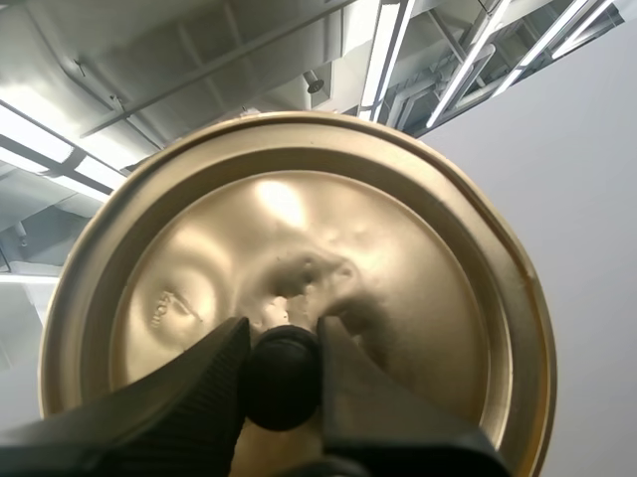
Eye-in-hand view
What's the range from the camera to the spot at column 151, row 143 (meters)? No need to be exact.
1.4

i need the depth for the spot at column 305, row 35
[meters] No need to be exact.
1.3

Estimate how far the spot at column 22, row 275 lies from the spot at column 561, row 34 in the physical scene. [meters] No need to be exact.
3.2

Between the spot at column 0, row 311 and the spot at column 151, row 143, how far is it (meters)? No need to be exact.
1.3

